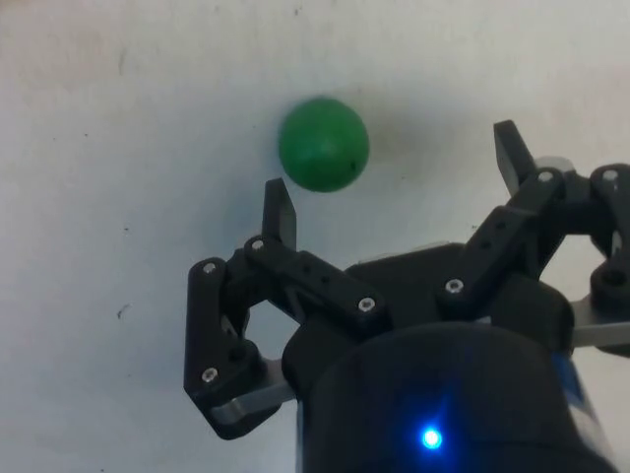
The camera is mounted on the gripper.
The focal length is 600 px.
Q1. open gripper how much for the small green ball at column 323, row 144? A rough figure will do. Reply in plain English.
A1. The width across the small green ball at column 323, row 144 works out to 4cm.

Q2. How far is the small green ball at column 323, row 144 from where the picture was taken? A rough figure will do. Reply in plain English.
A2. Relative to the camera, the small green ball at column 323, row 144 sits at a depth of 26cm.

